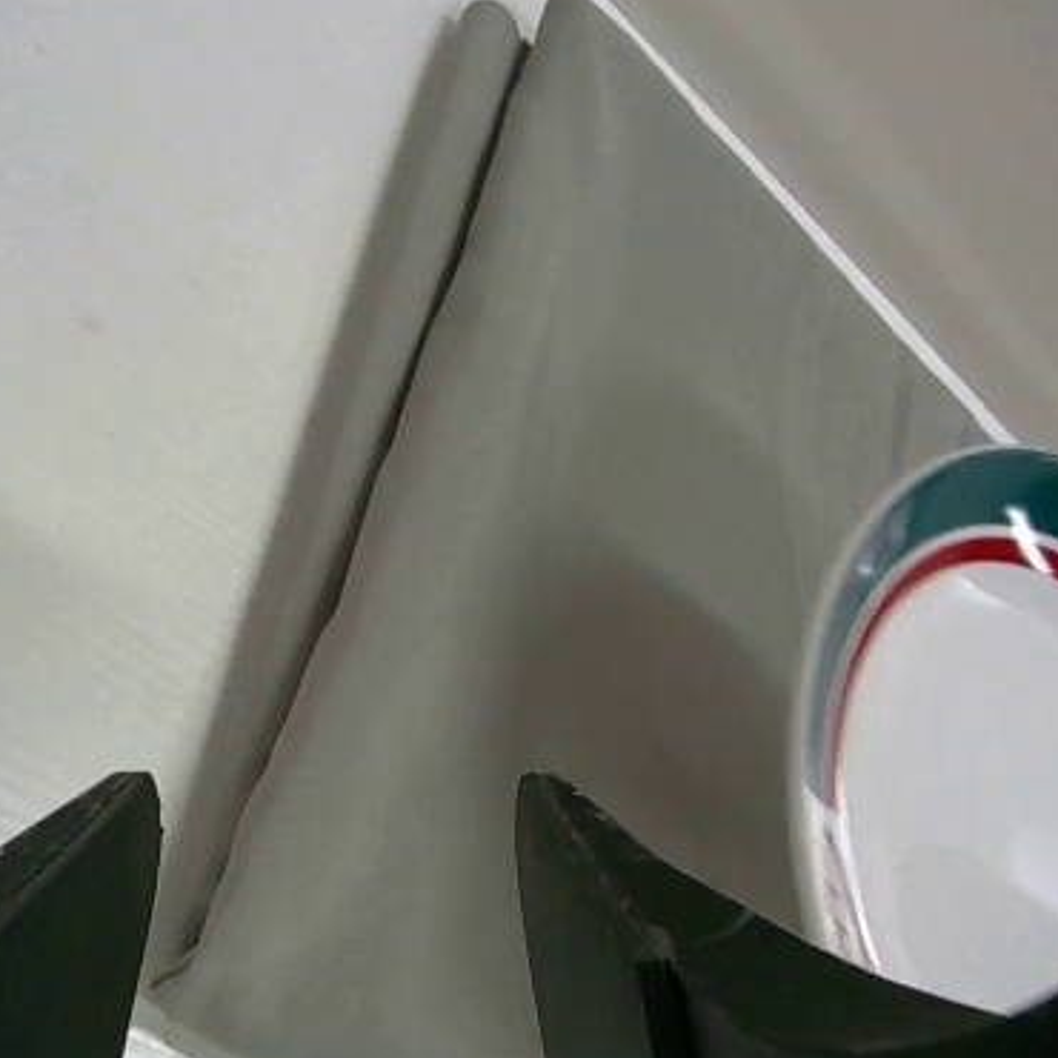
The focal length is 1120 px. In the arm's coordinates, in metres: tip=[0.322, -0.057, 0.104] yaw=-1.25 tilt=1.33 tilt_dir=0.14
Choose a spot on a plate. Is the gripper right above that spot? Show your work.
Plate: pixel (1047, 776)
Spot straight below the gripper: (79, 909)
Gap right in the picture: about 0.227 m
Gap up in the picture: about 0.043 m
Picture right, in the arm's axes = (cos(yaw), sin(yaw)) = (cos(-1.25), sin(-1.25)) = (0.315, -0.949)
Picture up, in the arm's axes = (-sin(yaw), cos(yaw)) = (0.949, 0.315)
Move = gap right * picture right + gap up * picture up = 0.227 * (0.315, -0.949) + 0.043 * (0.949, 0.315) = (0.112, -0.202) m
Target = tip + move = (0.322, -0.057) + (0.112, -0.202) = (0.434, -0.259) m
Length of the move = sqrt(0.112^2 + (-0.202)^2) = 0.231 m
Lined up (within 0.02 m)? 0.231 >= 0.02, so no
